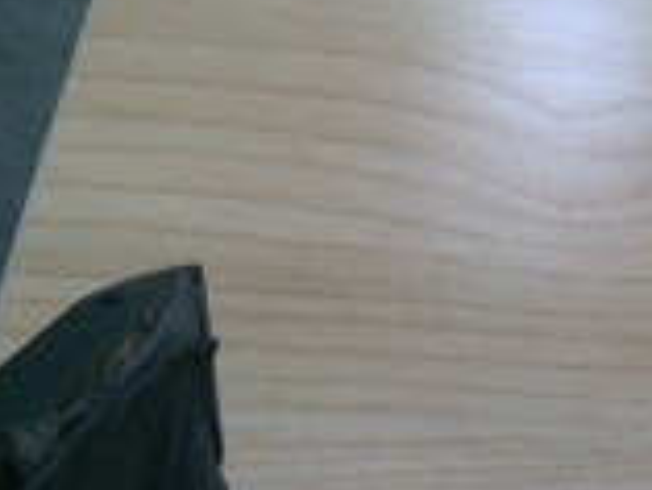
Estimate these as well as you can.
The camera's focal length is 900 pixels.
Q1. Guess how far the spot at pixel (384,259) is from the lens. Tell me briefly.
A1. 5.8 inches, roughly.

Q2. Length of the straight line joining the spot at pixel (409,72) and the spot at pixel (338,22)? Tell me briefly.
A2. About 0.8 inches, straight-line.

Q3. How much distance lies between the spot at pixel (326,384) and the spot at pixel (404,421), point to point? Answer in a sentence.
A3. I get 0.5 inches.

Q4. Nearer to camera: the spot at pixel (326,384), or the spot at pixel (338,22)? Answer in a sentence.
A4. It's the spot at pixel (326,384).

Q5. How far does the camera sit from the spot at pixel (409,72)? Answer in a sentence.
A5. It's 7.1 inches away.

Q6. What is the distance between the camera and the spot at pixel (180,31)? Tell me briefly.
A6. Approximately 7.2 inches.

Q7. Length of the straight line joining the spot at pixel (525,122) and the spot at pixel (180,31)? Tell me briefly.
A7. Approximately 2.7 inches.

